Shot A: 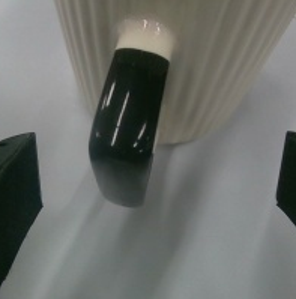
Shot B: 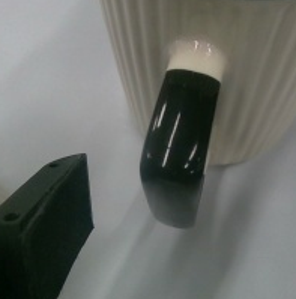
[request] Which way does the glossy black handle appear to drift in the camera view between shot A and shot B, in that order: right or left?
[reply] Right.
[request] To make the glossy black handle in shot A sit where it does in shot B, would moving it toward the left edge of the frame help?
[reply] No.
